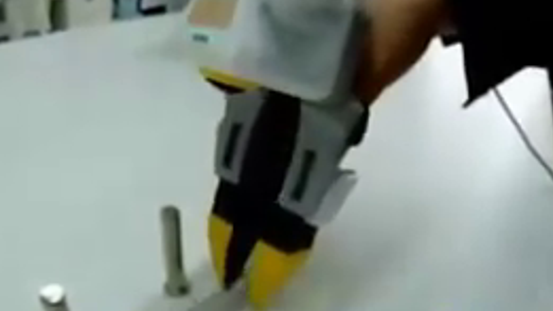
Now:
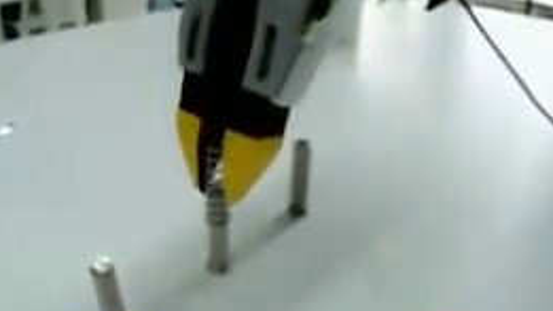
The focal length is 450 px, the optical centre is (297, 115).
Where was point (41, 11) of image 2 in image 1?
[5, 18]
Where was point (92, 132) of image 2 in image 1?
[52, 146]
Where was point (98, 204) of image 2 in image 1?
[57, 223]
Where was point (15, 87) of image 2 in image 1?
out of view
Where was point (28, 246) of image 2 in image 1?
out of view
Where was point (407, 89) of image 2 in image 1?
hidden
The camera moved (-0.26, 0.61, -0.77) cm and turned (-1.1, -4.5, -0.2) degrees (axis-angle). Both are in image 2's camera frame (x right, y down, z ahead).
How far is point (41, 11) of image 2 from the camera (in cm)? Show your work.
In image 1: (5, 18)
Lens distortion: too large to triangulate
Depth ≈ 252.5 cm
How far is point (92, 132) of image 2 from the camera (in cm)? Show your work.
In image 1: (52, 146)
Lens distortion: too large to triangulate
Depth ≈ 46.7 cm
